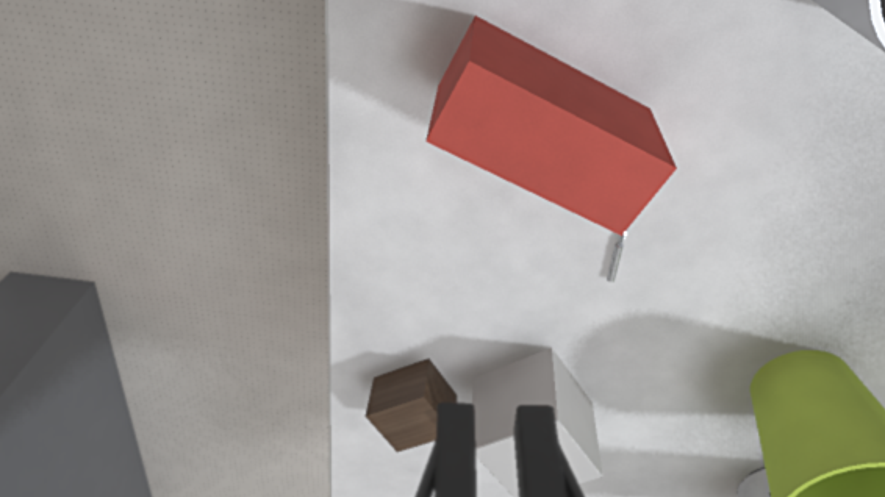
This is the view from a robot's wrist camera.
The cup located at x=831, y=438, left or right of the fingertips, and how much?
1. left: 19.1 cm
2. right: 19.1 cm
2
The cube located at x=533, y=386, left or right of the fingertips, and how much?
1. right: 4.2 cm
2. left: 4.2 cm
1
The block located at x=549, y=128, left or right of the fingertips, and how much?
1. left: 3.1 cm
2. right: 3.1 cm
2
